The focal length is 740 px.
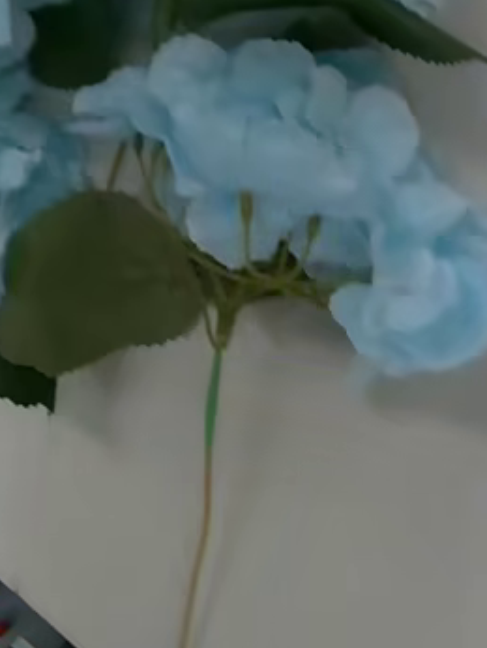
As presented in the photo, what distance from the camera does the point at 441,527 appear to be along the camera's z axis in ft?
0.953

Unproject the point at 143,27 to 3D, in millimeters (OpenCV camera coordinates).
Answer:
(-44, -131, 310)

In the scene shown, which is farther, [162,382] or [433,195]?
[162,382]

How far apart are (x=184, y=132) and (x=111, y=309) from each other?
0.418 feet

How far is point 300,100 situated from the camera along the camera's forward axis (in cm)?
22.9

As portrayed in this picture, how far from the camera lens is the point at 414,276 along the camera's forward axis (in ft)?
0.701

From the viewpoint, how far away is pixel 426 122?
0.866 feet

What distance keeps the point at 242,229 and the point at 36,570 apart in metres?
0.269

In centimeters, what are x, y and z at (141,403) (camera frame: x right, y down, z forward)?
(-4.8, 3.7, 35.1)

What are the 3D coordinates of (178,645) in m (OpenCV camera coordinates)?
(-0.031, 0.151, 0.366)

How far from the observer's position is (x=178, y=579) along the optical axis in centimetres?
35.9

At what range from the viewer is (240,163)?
0.211 metres

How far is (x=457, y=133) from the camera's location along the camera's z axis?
0.852ft

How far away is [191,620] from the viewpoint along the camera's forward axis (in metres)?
0.359

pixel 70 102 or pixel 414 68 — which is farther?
pixel 70 102

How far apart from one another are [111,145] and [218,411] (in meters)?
0.130

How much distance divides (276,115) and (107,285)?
0.416ft

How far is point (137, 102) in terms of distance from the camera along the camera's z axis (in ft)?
0.753

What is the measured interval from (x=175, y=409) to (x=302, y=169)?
6.54 inches

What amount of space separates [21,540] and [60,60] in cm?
25.8

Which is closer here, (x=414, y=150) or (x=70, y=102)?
(x=414, y=150)
